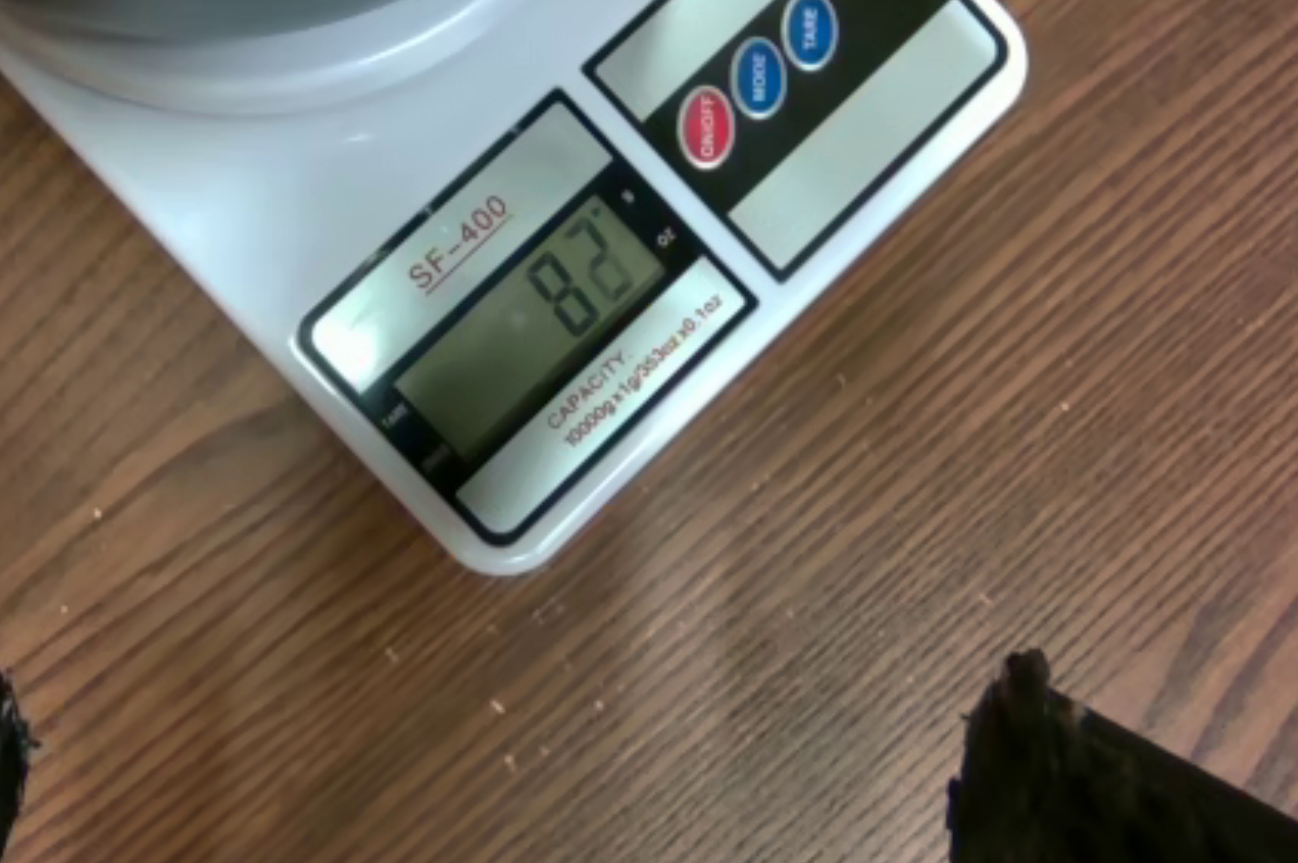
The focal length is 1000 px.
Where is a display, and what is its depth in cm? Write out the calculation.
Pixel: (583, 276)
Edge pixels: (432, 424), (630, 232)
Span in the image = sqrt((630 - 432)^2 + (424 - 232)^2) = 276 px
Actual span: about 5.1 cm
Distance from the camera = focal length * actual span / span in the image = 1000 * 5.1 / 276 = 18.5 cm
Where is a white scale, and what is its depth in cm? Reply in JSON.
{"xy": [515, 191], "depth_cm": 18.3}
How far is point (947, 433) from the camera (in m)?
0.199
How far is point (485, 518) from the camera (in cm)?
17.9
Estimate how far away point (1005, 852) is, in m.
0.089
